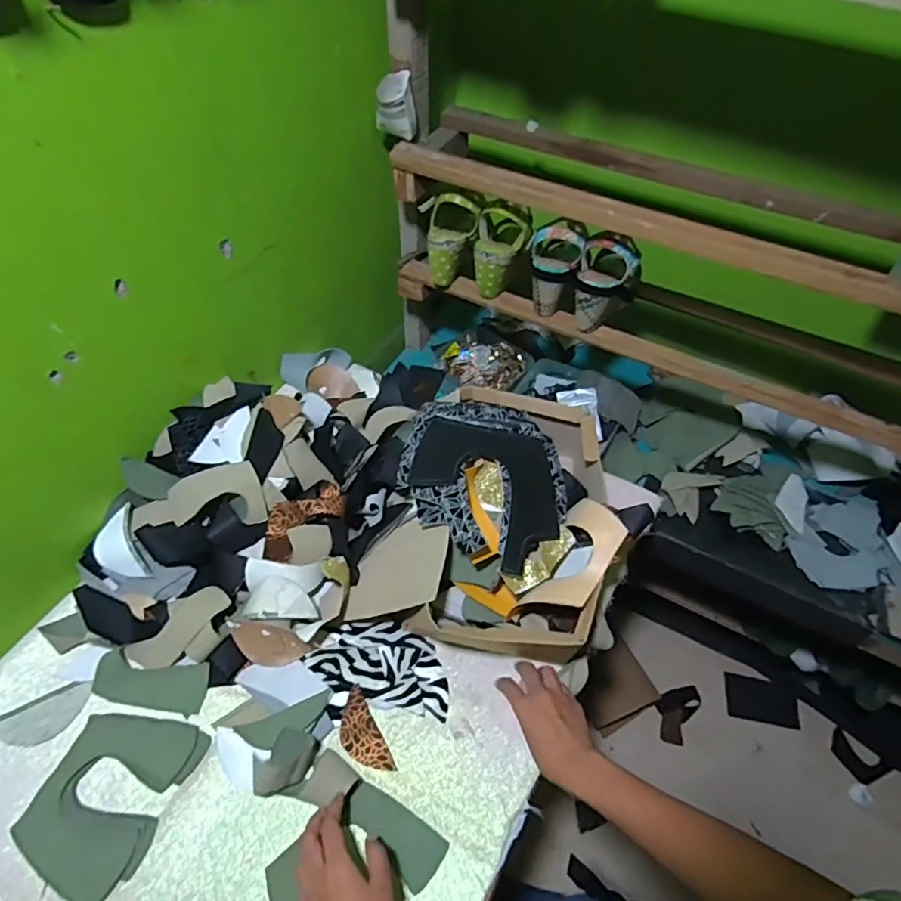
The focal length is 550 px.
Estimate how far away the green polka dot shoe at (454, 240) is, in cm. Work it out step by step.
Edge pixels: (460, 193), (440, 288)
Physical size parallel to the image plane: about 15.8 cm
Size in the image = sqrt((460 - 440)^2 + (288 - 193)^2) = 97 px
Distance = focal length * physical size / size in the image = 550 * 15.8 / 97 = 89.6 cm
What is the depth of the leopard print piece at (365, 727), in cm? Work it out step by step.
Edge pixels: (352, 688), (392, 771)
Physical size parallel to the image plane: about 10.2 cm
Size in the image = sqrt((392 - 352)^2 + (771 - 688)^2) = 92 px
Distance = focal length * physical size / size in the image = 550 * 10.2 / 92 = 61.0 cm
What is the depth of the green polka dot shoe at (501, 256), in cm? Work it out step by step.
Edge pixels: (517, 214), (480, 295)
Physical size parallel to the image plane: about 14.2 cm
Size in the image = sqrt((517 - 480)^2 + (295 - 214)^2) = 89 px
Distance = focal length * physical size / size in the image = 550 * 14.2 / 89 = 87.8 cm
